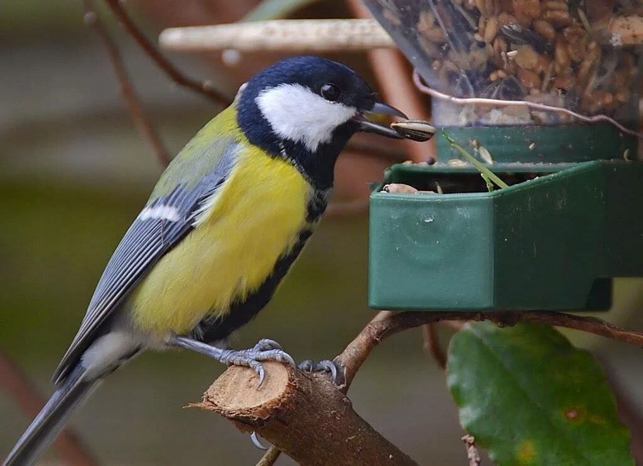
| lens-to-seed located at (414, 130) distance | 336 millimetres. |
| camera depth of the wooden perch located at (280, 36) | 357 millimetres. |
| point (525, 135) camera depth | 327 millimetres. |
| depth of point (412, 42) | 340 millimetres. |
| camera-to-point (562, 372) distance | 333 millimetres. |
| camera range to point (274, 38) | 358 millimetres. |
